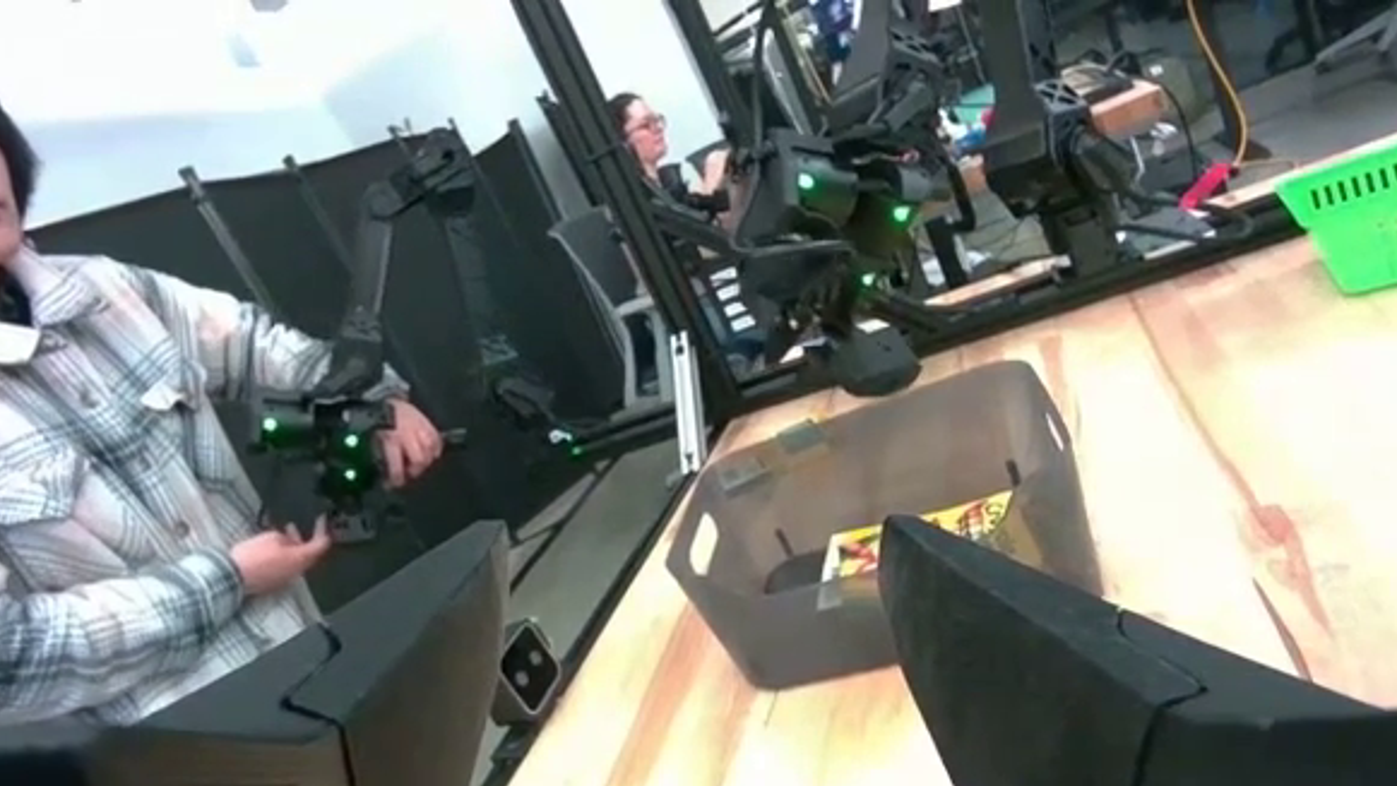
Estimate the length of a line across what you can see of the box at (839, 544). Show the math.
Real span ≈ 18.4 cm
Edge pixels: (685, 591), (1077, 473)
Span in pixels = √((1077 - 685)² + (591 - 473)²) = 409 px
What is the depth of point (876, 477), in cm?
45.2
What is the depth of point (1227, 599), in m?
0.307
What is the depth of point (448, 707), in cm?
7.7
